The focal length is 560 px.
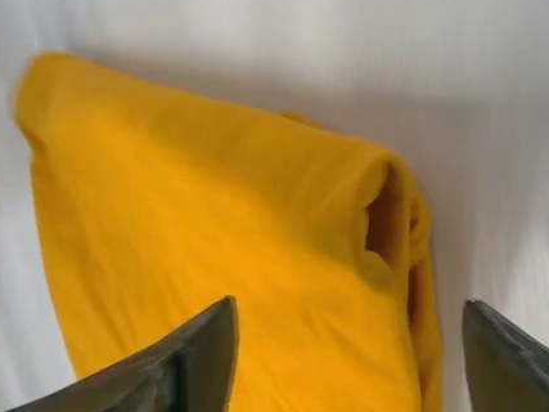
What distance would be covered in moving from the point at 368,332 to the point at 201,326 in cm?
7.0

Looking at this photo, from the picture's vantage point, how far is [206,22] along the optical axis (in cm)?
23.9

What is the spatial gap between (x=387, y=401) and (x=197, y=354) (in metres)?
0.10

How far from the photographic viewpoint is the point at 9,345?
541 mm

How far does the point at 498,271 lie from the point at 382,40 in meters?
0.08

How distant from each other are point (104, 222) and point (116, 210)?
2.1 cm

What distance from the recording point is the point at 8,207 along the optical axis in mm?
446

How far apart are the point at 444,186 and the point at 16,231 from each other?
367mm

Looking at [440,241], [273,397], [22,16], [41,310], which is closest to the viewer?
[440,241]

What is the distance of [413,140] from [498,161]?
3.1cm

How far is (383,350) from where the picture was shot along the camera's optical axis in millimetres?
173

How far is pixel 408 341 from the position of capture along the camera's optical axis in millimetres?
168

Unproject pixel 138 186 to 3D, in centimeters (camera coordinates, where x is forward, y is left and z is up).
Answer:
(23.8, 5.4, 0.8)

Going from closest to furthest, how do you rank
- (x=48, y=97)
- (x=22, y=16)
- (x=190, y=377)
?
(x=190, y=377) < (x=48, y=97) < (x=22, y=16)

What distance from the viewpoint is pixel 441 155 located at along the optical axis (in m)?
0.18

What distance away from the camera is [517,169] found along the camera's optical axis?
159 millimetres

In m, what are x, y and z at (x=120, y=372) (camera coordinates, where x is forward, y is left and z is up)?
(0.099, 0.026, -0.029)

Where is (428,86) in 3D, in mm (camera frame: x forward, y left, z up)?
(174, -49, 38)

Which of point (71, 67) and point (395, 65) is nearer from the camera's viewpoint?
point (395, 65)

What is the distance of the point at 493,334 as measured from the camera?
0.363 feet

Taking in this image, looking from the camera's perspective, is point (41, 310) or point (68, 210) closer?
point (68, 210)

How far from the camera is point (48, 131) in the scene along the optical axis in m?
0.27

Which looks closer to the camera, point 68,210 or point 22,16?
point 68,210
